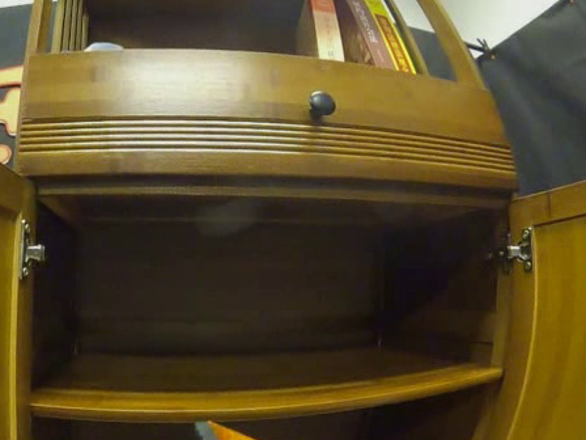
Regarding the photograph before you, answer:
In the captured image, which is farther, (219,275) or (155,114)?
(219,275)

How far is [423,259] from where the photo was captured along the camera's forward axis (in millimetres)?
662

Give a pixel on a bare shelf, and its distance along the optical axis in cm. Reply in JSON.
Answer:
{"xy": [249, 388], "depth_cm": 42.0}

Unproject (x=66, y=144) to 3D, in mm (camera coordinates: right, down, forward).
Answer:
(-194, -79, 323)

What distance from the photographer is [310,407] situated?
0.364 metres

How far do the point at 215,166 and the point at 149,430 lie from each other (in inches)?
20.38

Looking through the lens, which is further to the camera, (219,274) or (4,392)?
(219,274)

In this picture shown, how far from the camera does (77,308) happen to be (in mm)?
554

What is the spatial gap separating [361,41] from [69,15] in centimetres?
47.4

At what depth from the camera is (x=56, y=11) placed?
44.1cm

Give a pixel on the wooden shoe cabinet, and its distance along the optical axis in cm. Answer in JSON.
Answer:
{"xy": [262, 146], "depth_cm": 38.2}

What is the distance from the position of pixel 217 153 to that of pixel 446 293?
0.422 meters

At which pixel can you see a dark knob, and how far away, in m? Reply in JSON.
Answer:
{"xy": [322, 104], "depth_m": 0.395}

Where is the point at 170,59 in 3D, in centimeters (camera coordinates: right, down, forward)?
(-10.8, -18.4, 38.3)

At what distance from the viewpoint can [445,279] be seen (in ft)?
1.973

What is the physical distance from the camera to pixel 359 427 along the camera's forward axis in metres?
0.759

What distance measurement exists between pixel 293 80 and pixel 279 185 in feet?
0.426

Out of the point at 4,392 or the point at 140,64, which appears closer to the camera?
the point at 4,392

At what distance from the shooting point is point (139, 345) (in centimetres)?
58.5

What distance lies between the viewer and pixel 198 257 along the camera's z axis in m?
0.640
